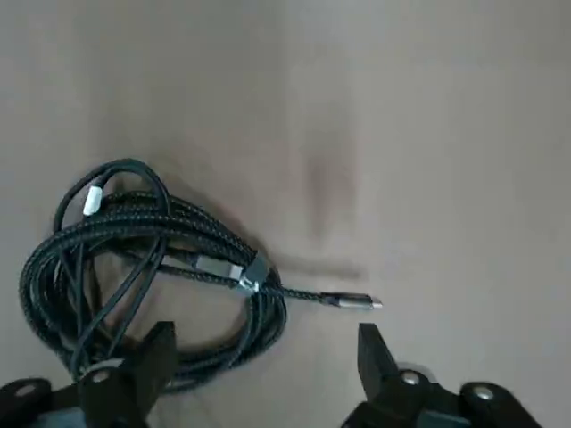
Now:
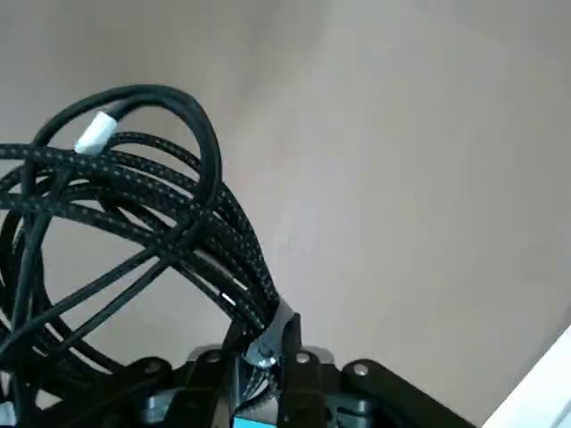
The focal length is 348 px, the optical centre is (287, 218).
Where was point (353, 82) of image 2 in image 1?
[429, 192]
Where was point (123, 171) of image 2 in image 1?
moved
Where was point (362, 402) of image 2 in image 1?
on the gripper
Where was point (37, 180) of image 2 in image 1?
moved
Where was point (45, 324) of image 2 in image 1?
moved
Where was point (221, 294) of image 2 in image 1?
moved
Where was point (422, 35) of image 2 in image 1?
[517, 94]
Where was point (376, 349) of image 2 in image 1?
out of view
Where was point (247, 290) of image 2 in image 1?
moved
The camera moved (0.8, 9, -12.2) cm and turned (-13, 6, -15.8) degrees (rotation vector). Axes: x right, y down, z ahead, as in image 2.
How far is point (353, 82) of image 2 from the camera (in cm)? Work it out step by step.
Match in image 1: (429, 192)
Lens distortion: small
Without the rotation = (429, 192) rotated by (13, -6, 15.8) degrees = (404, 149)
Disparity in y = 149 - 82 = 67 px
Pixels from centre = 149 - 218 = -69 px
Depth = (focal length × move down - pixels from centre × move ahead) / disparity = (348 × 9 - (-69) × (-12.2)) / 67 = (3132 - 841.8) / 67 = 2290.2 / 67 = 34.2 cm
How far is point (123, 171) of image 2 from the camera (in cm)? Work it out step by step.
Match in image 1: it moved, so can't triangulate
Depth by eye ≈ 13.1 cm
